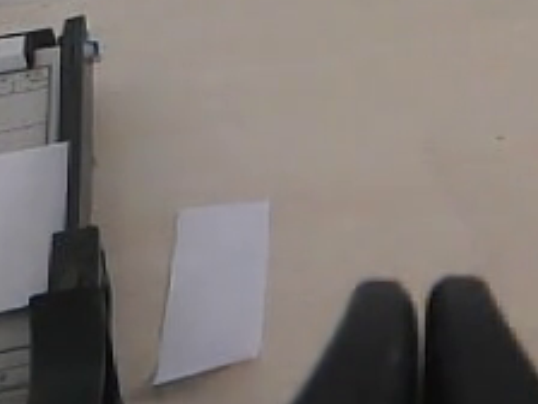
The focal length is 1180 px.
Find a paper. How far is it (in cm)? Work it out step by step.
Position in the image: (217, 301)
Opposite edges: (168, 288), (263, 299)
Size in pixels = sqrt((263 - 168)^2 + (299 - 288)^2) = 96 px
True size ≈ 3.8 cm
Distance from the camera = focal length * true size / size in pixels = 1180 * 3.8 / 96 = 46.7 cm
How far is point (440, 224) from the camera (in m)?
0.470
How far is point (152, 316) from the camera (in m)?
0.434
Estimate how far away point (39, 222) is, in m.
0.422
